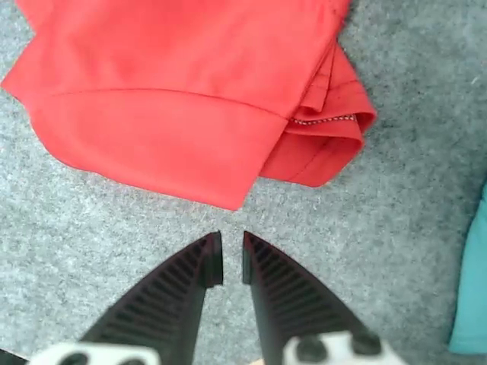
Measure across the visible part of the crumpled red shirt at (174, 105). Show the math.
True size ~ 17.5 cm
Edge pixels: (23, 105), (370, 105)
Apparent size = 370 - 23 = 347 px
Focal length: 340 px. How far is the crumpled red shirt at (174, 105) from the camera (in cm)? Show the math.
Depth = focal length * true size / apparent size = 340 * 17.5 / 347 = 17.1 cm
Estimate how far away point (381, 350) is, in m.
0.074
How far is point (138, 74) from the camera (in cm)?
17.2
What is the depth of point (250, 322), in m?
0.226
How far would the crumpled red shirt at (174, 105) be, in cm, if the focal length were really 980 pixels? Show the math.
Depth = focal length * true size / apparent size = 980 * 17.5 / 347 = 49.4 cm
